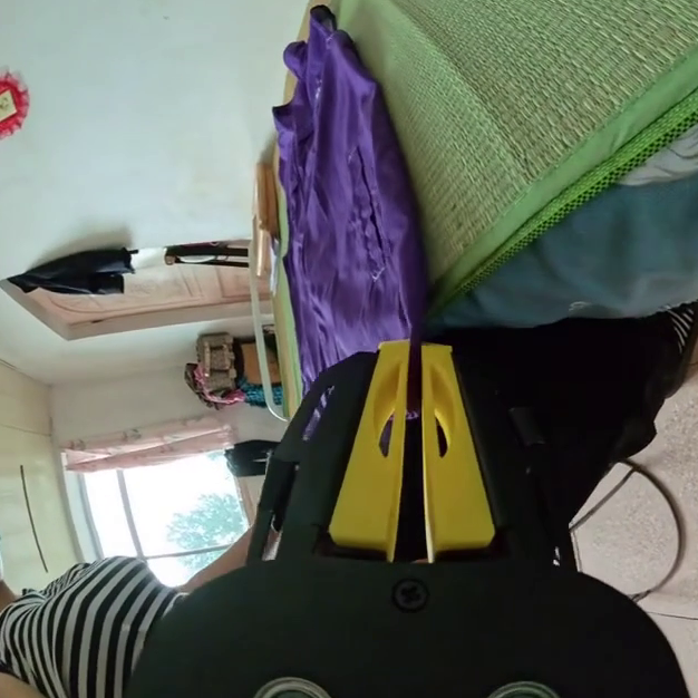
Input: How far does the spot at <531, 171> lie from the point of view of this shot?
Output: Approximately 10.9 cm.
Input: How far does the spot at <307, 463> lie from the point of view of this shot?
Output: Approximately 7.6 cm.
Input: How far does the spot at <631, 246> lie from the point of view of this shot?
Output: Approximately 9.8 cm.
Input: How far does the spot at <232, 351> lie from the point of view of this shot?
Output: Approximately 272.3 cm.
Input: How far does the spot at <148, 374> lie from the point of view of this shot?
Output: Approximately 296.9 cm.
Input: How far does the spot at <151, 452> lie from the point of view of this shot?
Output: Approximately 282.0 cm.
